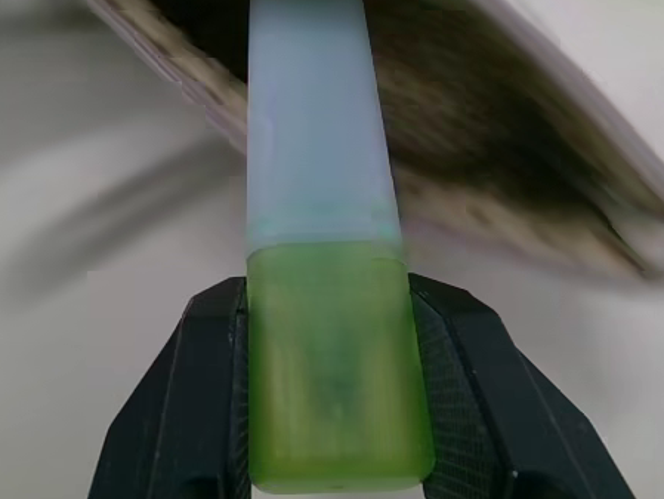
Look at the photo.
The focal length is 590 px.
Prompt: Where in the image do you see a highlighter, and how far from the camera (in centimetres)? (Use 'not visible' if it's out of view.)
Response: <314, 175>, 10 centimeters

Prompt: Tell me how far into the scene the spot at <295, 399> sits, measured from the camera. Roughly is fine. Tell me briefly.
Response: Close to 8 centimeters.

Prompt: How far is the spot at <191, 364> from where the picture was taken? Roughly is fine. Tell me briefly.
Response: Looks like 7 centimeters.

